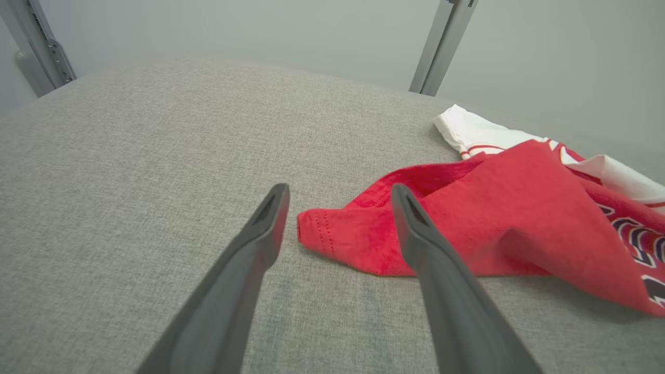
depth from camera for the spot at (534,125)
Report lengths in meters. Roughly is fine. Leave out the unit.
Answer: 0.36
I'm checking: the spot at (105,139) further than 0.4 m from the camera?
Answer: no
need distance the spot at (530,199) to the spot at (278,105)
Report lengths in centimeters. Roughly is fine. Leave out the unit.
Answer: 23
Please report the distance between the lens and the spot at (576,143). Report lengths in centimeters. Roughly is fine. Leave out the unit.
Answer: 33
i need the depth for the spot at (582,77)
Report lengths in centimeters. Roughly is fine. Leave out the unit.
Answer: 60
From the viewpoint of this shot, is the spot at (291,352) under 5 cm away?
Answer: no
